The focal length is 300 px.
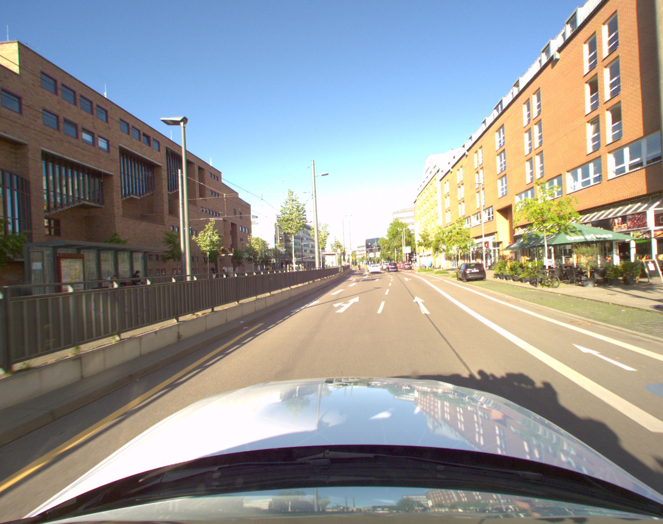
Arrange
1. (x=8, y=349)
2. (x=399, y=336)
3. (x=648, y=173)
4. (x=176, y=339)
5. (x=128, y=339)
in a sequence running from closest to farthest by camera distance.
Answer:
1. (x=8, y=349)
2. (x=128, y=339)
3. (x=176, y=339)
4. (x=399, y=336)
5. (x=648, y=173)

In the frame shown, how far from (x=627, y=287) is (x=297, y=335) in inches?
599

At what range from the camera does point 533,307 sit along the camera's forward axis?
1054 cm

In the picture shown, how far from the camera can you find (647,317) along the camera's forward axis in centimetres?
740

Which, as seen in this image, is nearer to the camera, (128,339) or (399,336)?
(128,339)

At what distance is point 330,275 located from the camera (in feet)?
92.8

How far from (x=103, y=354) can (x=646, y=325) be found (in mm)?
11067

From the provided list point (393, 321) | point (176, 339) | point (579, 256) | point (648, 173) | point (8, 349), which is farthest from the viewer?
point (648, 173)

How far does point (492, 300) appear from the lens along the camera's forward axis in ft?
41.6

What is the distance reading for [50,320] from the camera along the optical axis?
3901 mm

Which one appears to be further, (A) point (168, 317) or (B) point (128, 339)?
(A) point (168, 317)

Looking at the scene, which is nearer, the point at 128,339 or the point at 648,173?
the point at 128,339

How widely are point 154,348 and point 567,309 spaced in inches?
462

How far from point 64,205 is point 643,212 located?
153 feet

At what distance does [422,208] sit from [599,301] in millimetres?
71249

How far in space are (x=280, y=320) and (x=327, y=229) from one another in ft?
71.2

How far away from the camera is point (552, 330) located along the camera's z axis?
6869 mm

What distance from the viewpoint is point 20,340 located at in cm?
353

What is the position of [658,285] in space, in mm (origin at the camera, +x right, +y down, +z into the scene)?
(14753, 1053, 12560)

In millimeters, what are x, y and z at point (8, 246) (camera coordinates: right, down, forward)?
(-22316, -1045, 21610)

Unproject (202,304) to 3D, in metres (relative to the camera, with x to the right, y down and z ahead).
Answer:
(-3.07, 1.01, 7.23)

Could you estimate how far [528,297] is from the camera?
13.0 meters

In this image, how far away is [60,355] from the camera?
13.1 feet
